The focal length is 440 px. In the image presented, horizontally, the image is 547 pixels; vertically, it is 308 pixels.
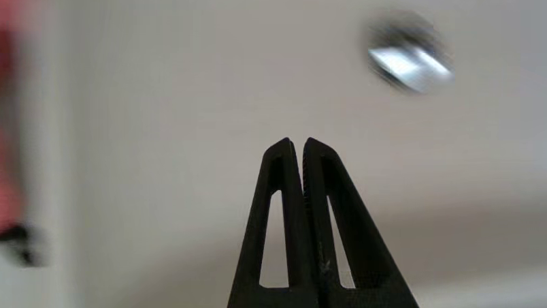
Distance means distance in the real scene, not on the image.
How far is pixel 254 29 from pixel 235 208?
0.492 ft

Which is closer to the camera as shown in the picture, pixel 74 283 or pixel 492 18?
pixel 74 283

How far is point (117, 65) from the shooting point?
0.320 m

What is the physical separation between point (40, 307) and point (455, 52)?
39.7cm

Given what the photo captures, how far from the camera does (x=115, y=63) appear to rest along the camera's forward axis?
31.9 cm

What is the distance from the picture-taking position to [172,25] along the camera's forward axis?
357 mm

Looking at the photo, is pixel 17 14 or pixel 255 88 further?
pixel 255 88

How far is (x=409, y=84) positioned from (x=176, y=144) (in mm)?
210

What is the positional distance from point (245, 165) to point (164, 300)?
120mm

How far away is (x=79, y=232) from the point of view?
0.258m

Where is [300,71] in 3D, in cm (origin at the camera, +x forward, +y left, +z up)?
(37.7, -2.2, 6.9)

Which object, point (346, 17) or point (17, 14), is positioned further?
point (346, 17)

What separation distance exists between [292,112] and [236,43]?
73 millimetres

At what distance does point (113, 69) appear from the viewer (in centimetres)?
31.7

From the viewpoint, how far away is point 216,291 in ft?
1.013

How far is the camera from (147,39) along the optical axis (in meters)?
0.345

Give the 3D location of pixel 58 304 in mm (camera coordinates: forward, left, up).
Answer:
(241, 122, -85)

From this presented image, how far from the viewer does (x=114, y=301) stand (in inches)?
10.64

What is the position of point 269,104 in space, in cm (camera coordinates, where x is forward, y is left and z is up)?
(36.6, 0.4, 4.0)

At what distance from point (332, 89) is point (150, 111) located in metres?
0.152

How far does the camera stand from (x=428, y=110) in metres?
0.395
